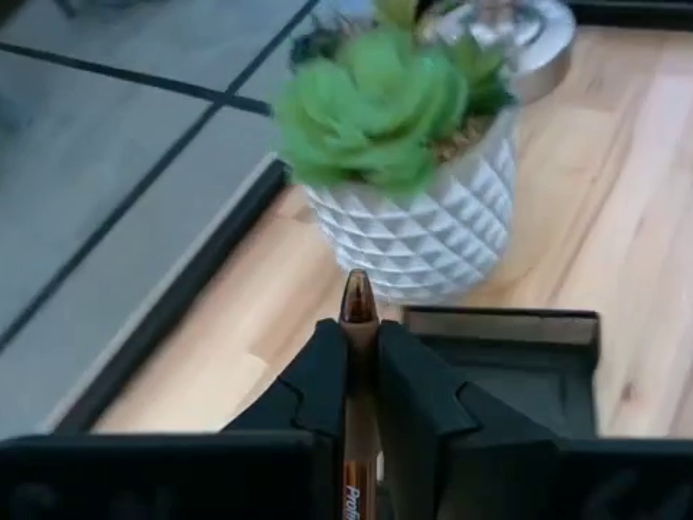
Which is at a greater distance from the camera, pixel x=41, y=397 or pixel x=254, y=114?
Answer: pixel x=254, y=114
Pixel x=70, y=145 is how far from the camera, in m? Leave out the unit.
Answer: 2.30
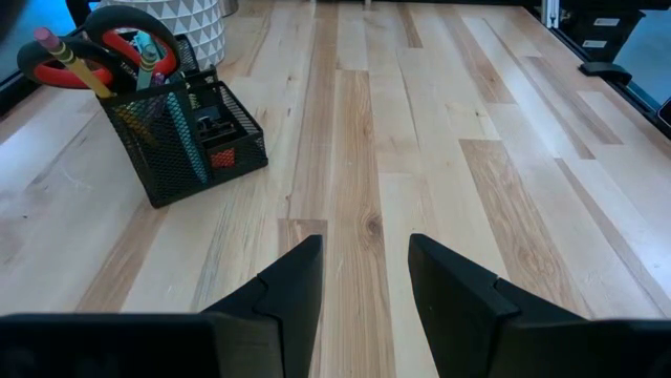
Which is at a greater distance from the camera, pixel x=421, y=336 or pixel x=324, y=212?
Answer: pixel x=324, y=212
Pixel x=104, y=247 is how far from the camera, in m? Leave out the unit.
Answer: 0.25
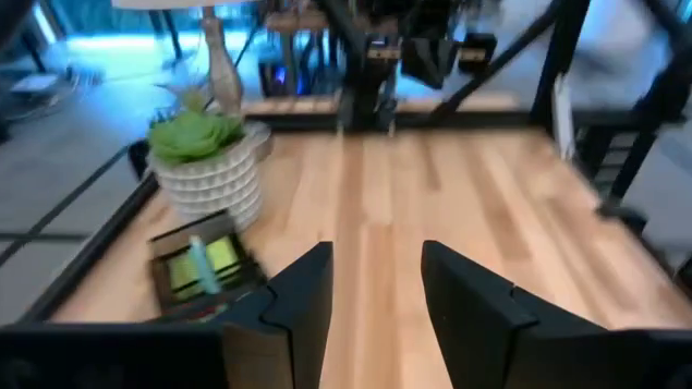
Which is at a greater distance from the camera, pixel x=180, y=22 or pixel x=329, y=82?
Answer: pixel x=180, y=22
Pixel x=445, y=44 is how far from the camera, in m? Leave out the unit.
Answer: 0.48
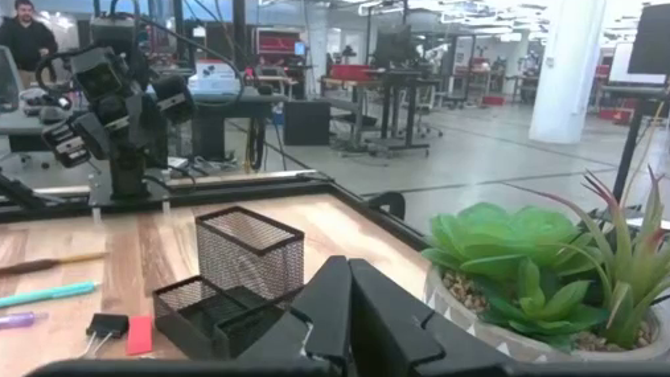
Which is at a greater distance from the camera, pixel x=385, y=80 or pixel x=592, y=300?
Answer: pixel x=385, y=80
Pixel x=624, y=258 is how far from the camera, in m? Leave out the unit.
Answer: 0.23
